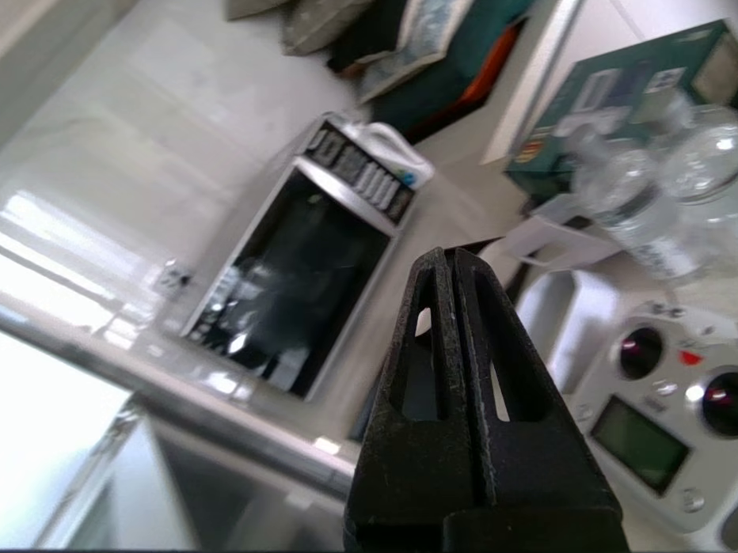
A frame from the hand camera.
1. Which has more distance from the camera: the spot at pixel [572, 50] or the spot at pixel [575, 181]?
spot at pixel [572, 50]
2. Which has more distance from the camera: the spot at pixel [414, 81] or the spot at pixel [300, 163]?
spot at pixel [414, 81]
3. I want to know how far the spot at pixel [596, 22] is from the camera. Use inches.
41.1
